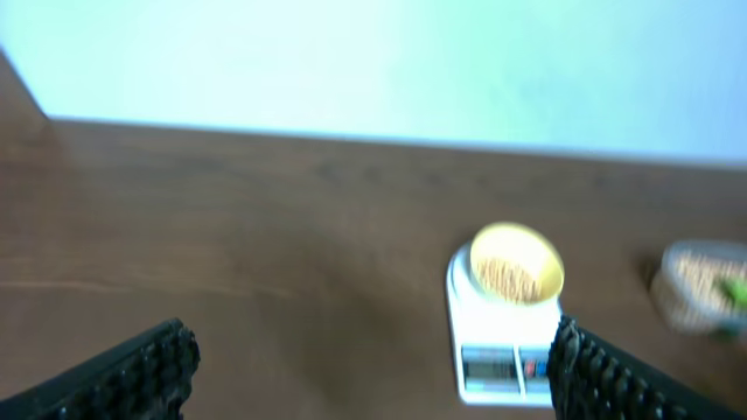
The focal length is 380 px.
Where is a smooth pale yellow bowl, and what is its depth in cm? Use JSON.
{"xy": [507, 240], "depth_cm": 51.9}
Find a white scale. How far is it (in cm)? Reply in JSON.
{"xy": [502, 331], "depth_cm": 47.4}
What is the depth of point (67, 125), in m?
0.67
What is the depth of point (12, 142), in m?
0.63
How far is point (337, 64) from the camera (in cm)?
62.7
